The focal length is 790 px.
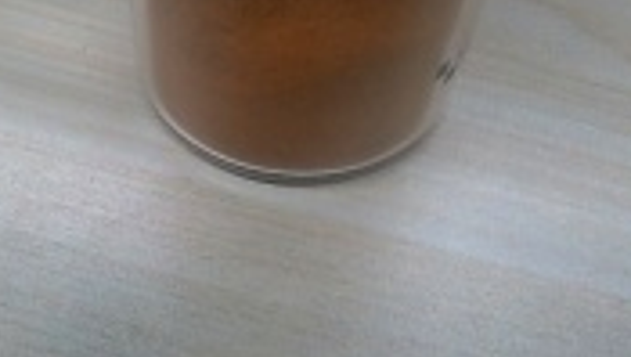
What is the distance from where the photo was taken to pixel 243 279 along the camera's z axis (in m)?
0.158

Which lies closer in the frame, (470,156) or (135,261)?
(135,261)

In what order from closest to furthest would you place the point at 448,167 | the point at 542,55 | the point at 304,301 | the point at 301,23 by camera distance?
the point at 301,23 < the point at 304,301 < the point at 448,167 < the point at 542,55

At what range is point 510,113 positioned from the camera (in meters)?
0.189

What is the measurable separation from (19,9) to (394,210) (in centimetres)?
10.8

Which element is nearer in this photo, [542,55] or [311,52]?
[311,52]

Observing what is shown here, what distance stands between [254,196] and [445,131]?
1.87 inches

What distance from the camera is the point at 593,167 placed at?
182mm

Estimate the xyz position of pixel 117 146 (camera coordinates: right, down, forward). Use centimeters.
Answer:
(-4.5, -0.7, 17.2)

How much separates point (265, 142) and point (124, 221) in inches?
1.33

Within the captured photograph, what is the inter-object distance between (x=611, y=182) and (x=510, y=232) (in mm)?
28

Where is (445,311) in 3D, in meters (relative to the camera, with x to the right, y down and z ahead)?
(0.025, 0.026, 0.159)

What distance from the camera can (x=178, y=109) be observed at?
16.5 centimetres

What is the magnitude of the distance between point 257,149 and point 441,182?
42 millimetres

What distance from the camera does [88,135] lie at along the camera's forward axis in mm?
173

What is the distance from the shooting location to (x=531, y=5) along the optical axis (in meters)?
0.210

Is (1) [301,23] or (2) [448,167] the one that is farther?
(2) [448,167]

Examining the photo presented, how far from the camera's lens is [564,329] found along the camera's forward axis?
0.523ft

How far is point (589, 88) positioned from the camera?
195mm

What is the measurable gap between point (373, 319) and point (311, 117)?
0.041 metres

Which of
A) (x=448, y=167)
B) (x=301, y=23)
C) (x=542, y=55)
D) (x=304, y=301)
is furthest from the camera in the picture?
(x=542, y=55)

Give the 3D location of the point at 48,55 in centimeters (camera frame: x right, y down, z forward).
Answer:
(-6.6, -3.0, 18.5)

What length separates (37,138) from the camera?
17.2 cm
